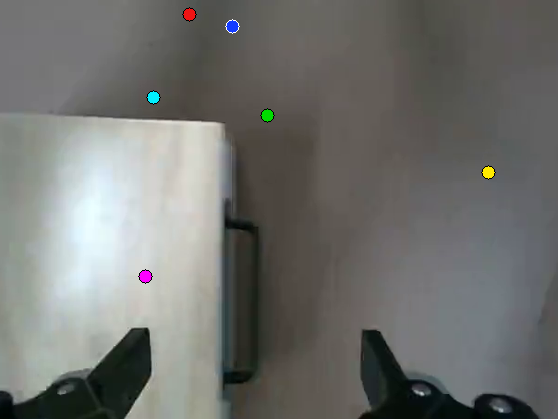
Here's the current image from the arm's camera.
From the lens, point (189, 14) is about 46.0 centimetres away.
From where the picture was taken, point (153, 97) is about 46.8 centimetres away.
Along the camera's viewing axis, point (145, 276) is 29.1 centimetres out.
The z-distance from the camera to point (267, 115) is 48.1 centimetres.
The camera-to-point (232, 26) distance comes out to 46.5 centimetres.
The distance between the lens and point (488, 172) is 50.3 centimetres.
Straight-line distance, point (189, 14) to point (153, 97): 11.4 centimetres.
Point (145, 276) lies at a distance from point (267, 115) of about 27.7 centimetres.
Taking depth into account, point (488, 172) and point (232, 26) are 40.0 centimetres apart.
